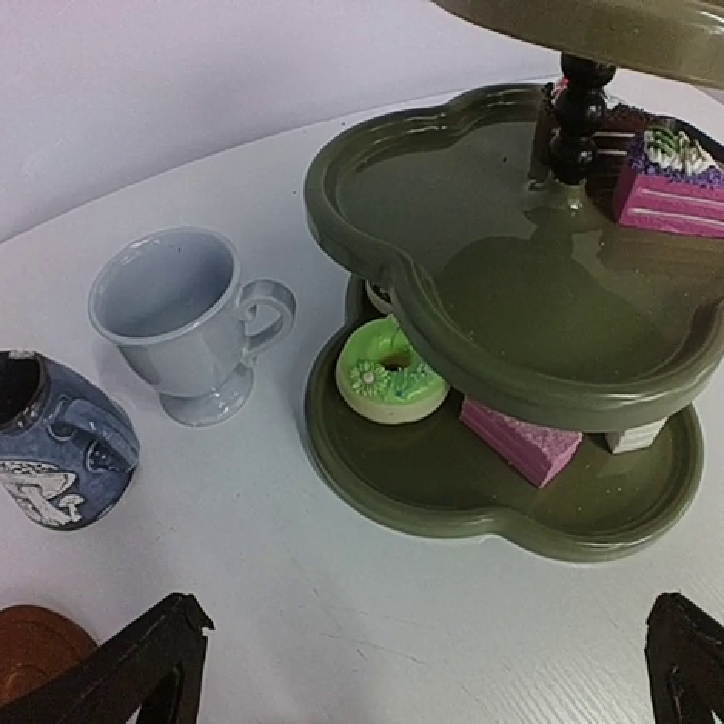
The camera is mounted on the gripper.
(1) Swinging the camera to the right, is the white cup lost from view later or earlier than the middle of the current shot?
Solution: Earlier.
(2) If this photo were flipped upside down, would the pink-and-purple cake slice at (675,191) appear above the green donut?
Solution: No.
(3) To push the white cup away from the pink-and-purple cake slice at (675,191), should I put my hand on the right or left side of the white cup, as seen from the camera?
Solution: Right.
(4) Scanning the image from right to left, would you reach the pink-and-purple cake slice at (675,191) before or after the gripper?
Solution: Before.
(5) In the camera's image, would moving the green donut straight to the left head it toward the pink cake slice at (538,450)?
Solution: No.
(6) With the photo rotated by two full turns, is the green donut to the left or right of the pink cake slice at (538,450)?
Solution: Left.
